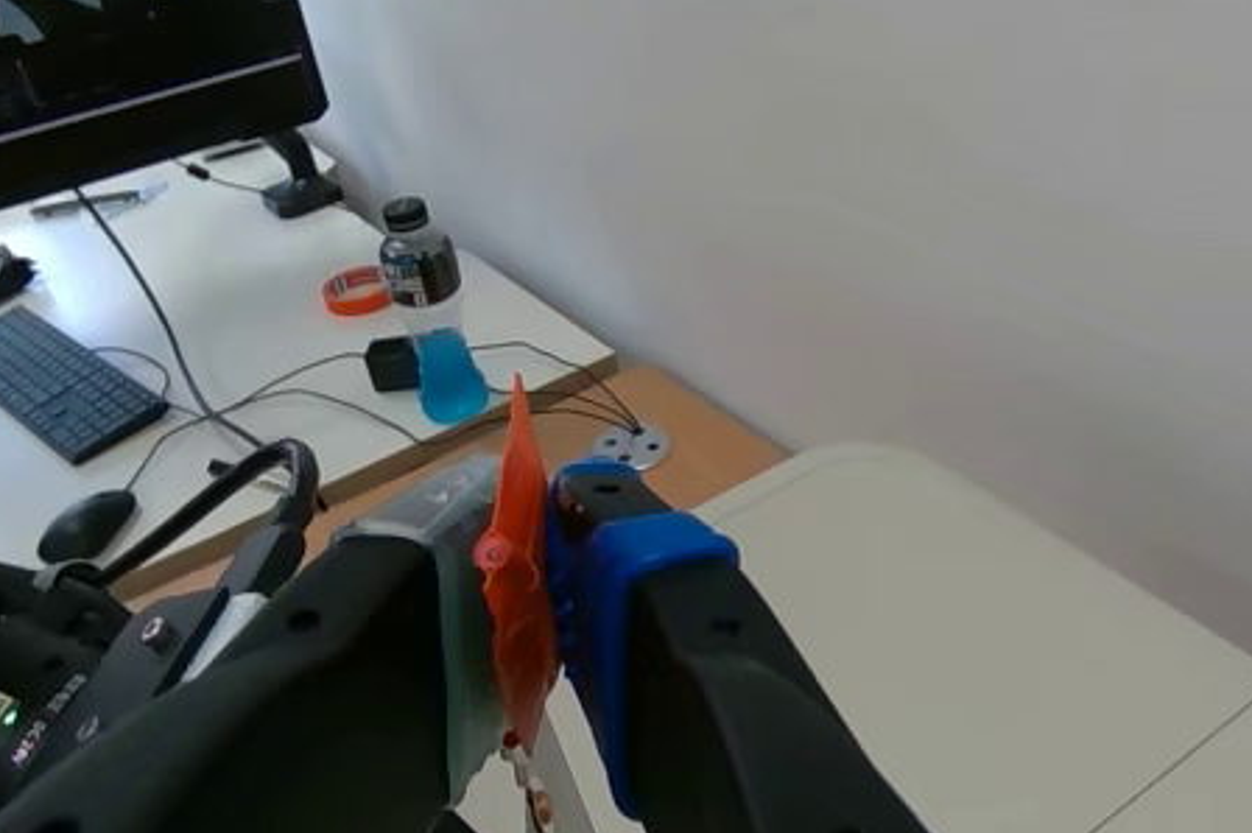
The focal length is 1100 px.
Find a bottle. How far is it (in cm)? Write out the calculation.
Location: (423, 272)
Opposite edges: (401, 198), (464, 419)
Apparent size = √((464 - 401)² + (419 - 198)²) = 230 px
Actual size ≈ 22.7 cm
Depth = focal length · actual size / apparent size = 1100 · 22.7 / 230 = 108.6 cm
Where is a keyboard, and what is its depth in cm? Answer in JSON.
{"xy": [62, 389], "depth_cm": 121.0}
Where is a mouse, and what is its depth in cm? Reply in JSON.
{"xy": [82, 535], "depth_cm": 98.5}
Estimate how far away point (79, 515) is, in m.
0.999
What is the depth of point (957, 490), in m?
0.616
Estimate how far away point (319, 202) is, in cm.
158.1
